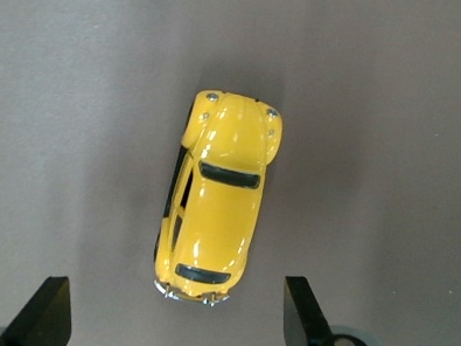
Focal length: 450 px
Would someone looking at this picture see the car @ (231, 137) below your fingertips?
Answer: No
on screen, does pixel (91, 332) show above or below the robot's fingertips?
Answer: Below
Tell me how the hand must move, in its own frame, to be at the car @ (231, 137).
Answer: Right by 2.3 centimetres, up by 5.0 centimetres and forward by 5.5 centimetres
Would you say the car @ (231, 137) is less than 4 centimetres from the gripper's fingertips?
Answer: No
